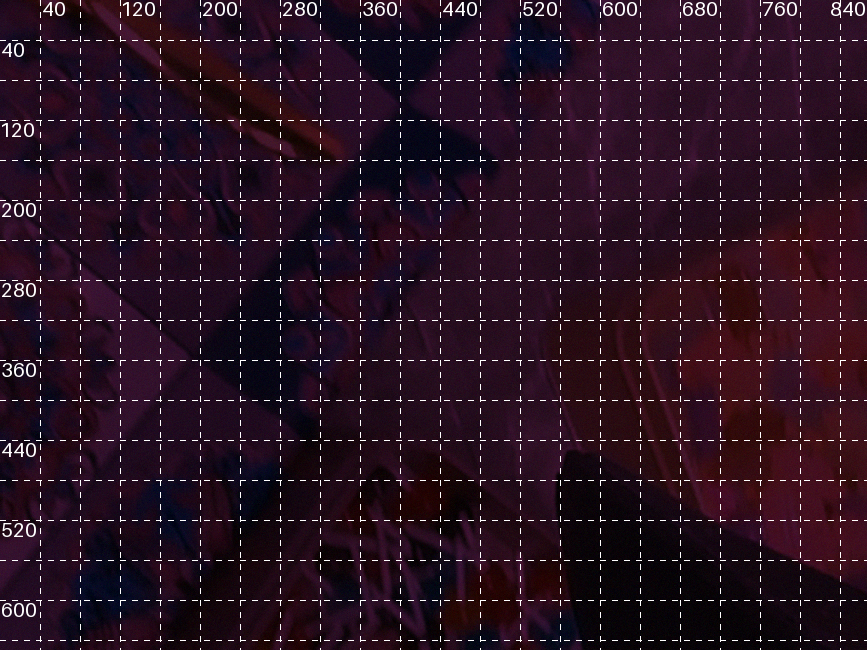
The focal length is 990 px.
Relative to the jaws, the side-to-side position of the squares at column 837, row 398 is 214 millimetres right.
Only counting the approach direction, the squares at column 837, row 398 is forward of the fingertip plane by 159 millimetres.
